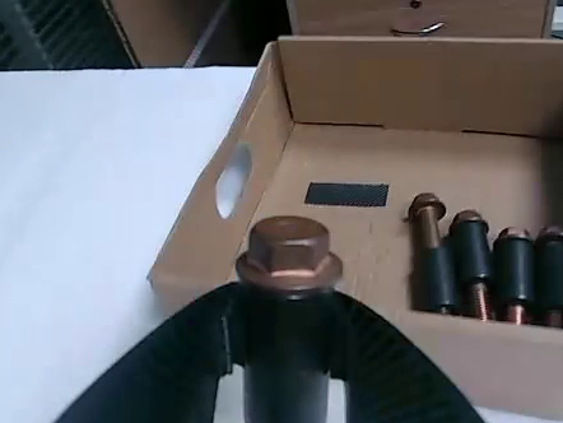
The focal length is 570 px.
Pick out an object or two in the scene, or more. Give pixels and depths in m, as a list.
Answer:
- dark label (348, 193): 0.351 m
- bolt (288, 252): 0.115 m
- sleeve (285, 362): 0.122 m
- box (525, 370): 0.217 m

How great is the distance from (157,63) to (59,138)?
844 millimetres

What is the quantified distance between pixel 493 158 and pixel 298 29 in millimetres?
968

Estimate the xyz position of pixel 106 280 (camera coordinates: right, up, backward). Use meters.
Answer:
(-0.105, -0.042, -0.349)

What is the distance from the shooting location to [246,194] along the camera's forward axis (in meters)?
0.34

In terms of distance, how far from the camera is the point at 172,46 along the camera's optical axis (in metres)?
1.31

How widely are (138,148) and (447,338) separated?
0.29 m

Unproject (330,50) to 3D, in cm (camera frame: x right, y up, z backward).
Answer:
(3.0, 9.8, -35.1)

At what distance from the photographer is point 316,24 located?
1222 mm

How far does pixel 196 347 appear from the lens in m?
0.11

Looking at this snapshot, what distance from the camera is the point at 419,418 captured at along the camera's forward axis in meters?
0.09

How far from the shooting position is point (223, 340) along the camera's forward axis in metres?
0.12

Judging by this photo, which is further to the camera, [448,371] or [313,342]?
[448,371]

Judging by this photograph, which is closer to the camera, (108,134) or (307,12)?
(108,134)

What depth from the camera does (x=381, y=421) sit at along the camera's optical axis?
0.291 feet

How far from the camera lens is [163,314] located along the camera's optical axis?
1.063 feet

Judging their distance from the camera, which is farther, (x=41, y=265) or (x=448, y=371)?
(x=41, y=265)

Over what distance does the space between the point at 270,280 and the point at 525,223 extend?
235mm
